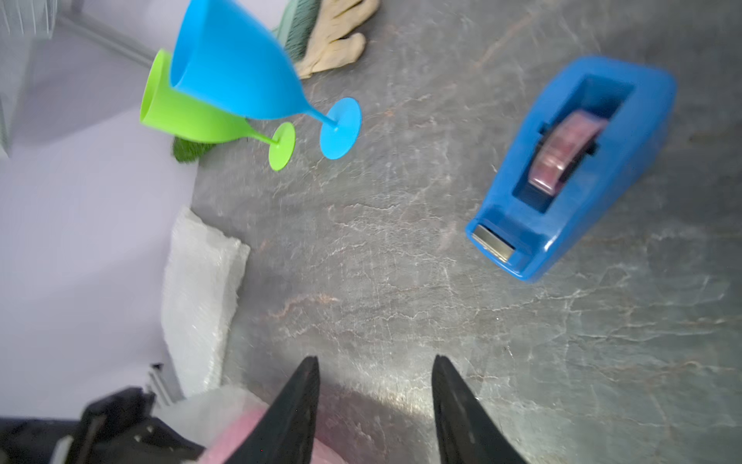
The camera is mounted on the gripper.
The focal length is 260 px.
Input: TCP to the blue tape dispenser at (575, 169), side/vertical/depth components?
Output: 10.4cm to the right, 5.2cm up, 7.2cm forward
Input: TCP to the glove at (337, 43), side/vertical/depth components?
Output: 5.2cm to the left, 13.5cm up, 34.8cm forward
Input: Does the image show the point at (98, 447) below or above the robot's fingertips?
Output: below
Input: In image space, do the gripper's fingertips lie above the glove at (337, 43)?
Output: no
